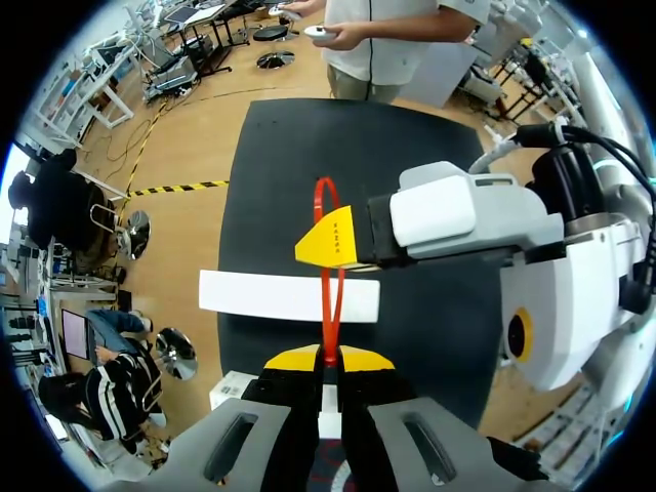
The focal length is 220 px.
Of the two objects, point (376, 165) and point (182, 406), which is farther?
point (182, 406)

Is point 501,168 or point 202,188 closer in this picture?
point 202,188

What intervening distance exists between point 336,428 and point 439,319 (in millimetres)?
307

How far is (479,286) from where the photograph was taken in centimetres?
43.6

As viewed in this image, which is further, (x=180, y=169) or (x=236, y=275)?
(x=180, y=169)

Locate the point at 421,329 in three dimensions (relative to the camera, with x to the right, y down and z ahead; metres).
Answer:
(0.189, 0.162, 0.414)

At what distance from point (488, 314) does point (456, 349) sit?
0.410ft

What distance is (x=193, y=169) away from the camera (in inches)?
47.95

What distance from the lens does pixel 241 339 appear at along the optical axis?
0.387 metres

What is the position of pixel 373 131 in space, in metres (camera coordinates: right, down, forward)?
(0.100, -0.298, 0.467)

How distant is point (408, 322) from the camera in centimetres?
41.5

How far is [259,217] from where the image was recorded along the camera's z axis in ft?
1.383

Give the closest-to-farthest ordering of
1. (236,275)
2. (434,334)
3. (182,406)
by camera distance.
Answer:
(236,275)
(434,334)
(182,406)

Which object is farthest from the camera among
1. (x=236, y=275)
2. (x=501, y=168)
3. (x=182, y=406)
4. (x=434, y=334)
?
(x=501, y=168)

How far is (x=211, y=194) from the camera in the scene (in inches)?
47.37

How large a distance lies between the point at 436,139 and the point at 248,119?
0.497 metres

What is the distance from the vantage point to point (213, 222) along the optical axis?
3.876 ft

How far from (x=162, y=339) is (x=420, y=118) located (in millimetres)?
1805

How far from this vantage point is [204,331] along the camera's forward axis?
1100 mm

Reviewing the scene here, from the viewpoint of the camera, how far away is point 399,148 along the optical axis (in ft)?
1.527

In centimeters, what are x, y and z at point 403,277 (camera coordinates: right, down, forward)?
(14.3, 4.9, 42.4)

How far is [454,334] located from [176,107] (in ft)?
8.240

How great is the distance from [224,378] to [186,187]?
4.510 ft
